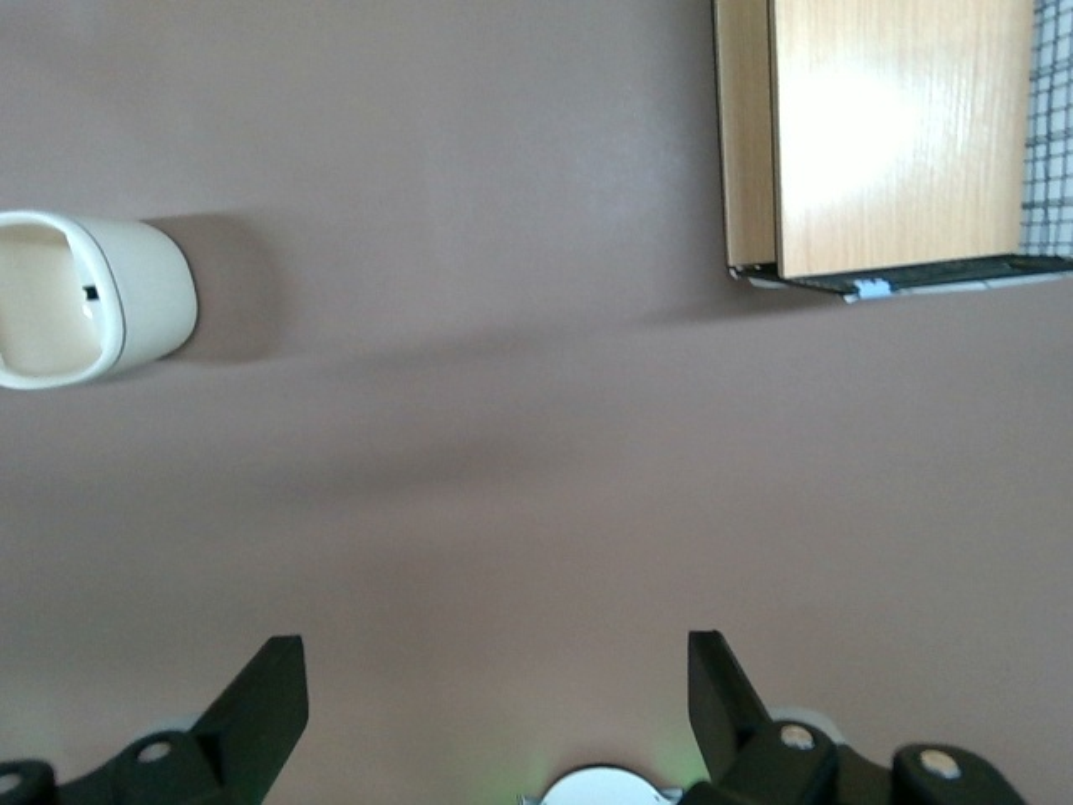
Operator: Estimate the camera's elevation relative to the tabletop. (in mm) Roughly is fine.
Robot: 600 mm.
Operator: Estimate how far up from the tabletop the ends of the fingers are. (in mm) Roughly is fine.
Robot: 463 mm.
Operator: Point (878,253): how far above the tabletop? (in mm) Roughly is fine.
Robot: 144 mm.
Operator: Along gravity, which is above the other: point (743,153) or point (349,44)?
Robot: Point (743,153).
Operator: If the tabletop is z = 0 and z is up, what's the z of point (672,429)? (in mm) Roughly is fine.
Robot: 0 mm.
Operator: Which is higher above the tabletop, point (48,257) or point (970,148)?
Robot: Point (970,148).
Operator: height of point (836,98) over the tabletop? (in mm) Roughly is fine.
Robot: 142 mm.
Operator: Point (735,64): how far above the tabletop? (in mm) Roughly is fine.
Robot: 30 mm.
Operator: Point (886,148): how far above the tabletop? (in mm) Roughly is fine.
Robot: 143 mm.
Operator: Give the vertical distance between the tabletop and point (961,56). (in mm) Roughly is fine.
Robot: 142 mm.
